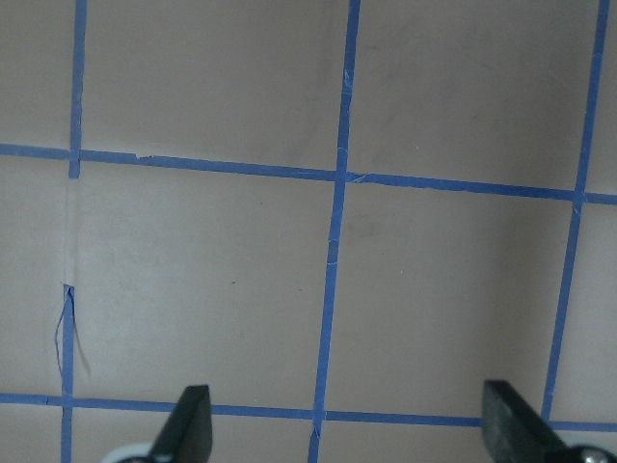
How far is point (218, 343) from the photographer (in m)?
0.439

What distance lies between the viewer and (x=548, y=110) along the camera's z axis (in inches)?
16.92

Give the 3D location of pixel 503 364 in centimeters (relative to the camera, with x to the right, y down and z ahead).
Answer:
(19.8, 13.6, 45.9)

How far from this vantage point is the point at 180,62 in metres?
0.406

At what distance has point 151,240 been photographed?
0.424 metres

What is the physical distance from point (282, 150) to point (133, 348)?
9.43 inches

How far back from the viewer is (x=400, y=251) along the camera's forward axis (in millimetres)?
438

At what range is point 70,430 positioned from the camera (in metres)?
0.441

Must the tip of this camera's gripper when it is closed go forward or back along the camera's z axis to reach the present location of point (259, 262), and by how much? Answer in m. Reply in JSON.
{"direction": "forward", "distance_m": 0.272}

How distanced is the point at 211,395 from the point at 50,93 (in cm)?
32.2

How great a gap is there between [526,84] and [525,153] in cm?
6.5

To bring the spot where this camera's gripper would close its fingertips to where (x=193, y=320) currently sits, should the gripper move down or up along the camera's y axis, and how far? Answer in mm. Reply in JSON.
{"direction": "down", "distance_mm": 29}

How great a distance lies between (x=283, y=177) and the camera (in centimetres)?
42.4

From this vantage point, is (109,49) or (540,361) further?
(540,361)

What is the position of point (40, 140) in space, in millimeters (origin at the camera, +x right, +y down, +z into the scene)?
(-246, -83, 408)

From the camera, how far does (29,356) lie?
1.413 ft

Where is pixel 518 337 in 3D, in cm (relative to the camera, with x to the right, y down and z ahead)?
(21.1, 10.8, 45.6)

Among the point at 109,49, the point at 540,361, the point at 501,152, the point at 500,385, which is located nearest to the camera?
the point at 500,385

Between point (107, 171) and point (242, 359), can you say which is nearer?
point (107, 171)

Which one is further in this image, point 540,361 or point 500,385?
point 540,361

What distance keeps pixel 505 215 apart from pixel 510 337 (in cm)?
12.5

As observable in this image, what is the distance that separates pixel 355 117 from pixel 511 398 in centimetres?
33.1

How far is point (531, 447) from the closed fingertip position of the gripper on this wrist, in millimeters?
65

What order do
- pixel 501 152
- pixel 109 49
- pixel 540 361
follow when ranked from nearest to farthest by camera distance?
pixel 109 49, pixel 501 152, pixel 540 361

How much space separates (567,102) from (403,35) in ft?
0.564

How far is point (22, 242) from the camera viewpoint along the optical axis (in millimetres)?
417

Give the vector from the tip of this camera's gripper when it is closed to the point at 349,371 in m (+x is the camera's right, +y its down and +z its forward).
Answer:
(0.027, 0.083, 0.290)
